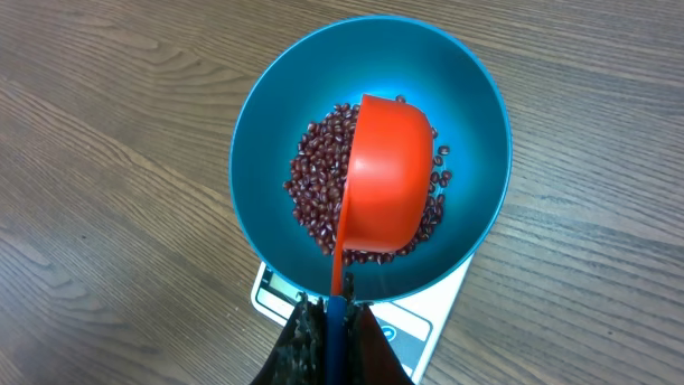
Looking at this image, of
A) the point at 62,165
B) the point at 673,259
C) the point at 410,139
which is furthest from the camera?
the point at 62,165

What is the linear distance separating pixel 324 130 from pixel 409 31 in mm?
95

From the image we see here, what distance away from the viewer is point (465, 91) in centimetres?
21.7

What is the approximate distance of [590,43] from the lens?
26.7 cm

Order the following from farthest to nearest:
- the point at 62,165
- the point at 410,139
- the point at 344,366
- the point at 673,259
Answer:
the point at 62,165
the point at 673,259
the point at 410,139
the point at 344,366

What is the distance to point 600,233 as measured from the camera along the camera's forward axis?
0.819 feet

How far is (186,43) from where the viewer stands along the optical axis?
1.306ft

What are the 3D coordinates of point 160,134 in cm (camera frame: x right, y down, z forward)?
(-19.6, -6.2, 39.2)

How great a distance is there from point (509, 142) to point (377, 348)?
144 mm

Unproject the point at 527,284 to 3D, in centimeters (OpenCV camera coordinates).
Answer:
(13.4, 6.6, 26.0)

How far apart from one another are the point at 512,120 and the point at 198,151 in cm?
29.4

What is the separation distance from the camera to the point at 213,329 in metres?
0.340

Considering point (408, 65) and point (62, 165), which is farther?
point (62, 165)

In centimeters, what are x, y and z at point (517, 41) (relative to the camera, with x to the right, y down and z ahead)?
(13.9, -12.0, 28.4)

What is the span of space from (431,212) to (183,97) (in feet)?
0.968

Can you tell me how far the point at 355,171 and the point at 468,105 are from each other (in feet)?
0.427

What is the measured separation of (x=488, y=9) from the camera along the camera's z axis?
29.5 centimetres

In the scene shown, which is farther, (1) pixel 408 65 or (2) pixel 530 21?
(2) pixel 530 21

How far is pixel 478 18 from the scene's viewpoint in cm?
29.7

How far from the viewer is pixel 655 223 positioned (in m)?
0.240

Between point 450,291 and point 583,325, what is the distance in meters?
0.092

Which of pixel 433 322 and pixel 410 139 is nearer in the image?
pixel 410 139

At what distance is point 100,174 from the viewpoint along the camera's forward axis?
16.32 inches
